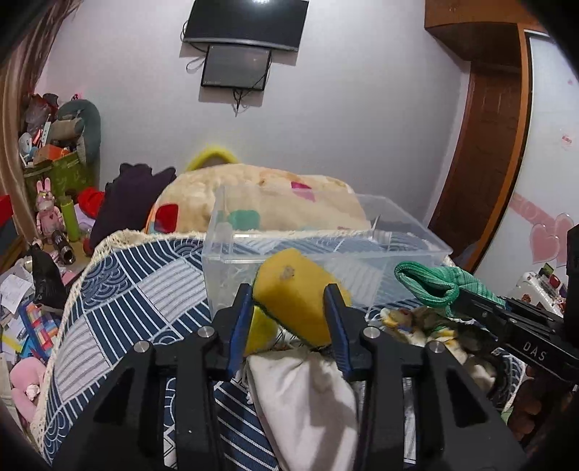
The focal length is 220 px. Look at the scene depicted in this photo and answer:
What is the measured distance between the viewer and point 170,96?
1.069m

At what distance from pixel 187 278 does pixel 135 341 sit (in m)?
0.097

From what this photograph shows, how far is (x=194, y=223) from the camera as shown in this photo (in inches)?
21.49

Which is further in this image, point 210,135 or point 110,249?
point 210,135

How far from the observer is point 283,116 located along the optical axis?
1336mm

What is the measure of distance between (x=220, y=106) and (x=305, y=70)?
0.610m

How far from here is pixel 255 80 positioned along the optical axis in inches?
43.39

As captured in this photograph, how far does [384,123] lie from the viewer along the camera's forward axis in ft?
4.916

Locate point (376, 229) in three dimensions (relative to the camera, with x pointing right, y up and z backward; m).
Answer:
(0.147, 0.007, -0.356)

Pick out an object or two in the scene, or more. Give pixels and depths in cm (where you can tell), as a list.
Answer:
- yellow sponge [297,301]: 11.1 cm
- clear plastic bin [416,250]

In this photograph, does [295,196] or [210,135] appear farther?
[210,135]

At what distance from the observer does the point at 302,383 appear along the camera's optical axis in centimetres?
11.5

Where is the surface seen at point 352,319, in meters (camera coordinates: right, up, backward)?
(0.027, -0.036, -0.088)

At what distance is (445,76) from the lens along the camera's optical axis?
1312mm

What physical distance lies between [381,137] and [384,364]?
6.073 ft

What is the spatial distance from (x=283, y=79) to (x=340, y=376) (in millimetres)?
1536

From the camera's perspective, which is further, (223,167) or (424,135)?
(424,135)

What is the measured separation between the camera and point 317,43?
1081mm
